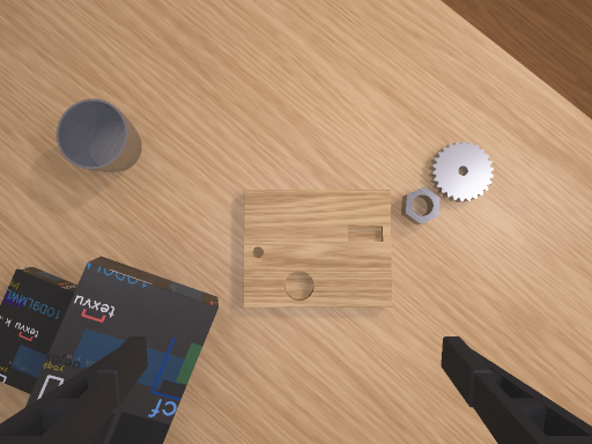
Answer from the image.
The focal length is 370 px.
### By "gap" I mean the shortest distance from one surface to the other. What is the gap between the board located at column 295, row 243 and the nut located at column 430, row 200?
0.4 in.

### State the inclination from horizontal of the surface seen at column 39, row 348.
0 deg.

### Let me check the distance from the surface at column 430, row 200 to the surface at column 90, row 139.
10.9 in.

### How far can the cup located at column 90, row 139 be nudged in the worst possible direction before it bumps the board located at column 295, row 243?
3.5 in.

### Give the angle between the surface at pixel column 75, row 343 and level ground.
14 deg.

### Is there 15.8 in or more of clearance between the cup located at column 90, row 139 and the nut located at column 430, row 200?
No.

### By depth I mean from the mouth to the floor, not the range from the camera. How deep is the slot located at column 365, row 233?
0.2 in.

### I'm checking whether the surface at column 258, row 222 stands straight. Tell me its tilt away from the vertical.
90 deg.

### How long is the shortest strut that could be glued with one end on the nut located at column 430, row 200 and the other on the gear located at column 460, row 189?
0.2 in.

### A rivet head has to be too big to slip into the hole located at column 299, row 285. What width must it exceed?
0.9 in.

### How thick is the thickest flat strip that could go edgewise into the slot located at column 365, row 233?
0.5 in.

